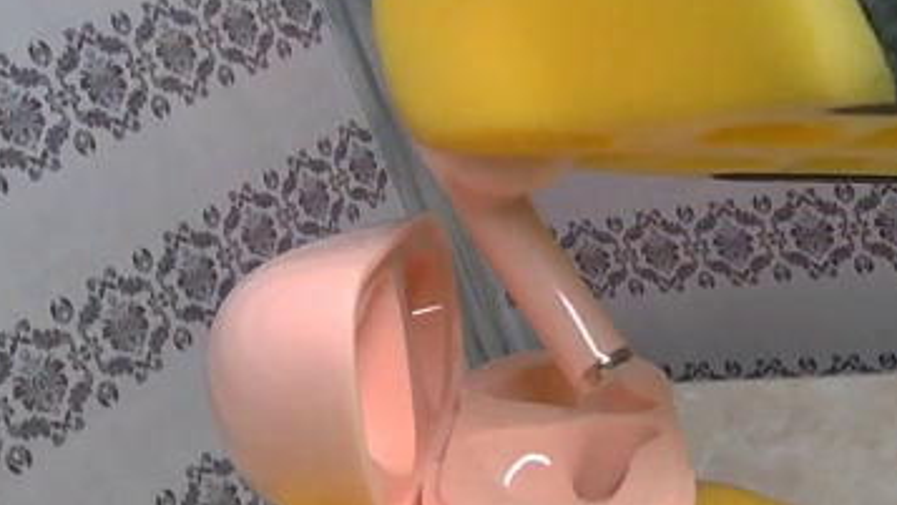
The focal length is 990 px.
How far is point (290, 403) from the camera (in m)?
0.072
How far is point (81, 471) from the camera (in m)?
0.545
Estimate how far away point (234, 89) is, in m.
0.676
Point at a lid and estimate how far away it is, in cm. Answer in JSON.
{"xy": [335, 345], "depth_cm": 7.2}
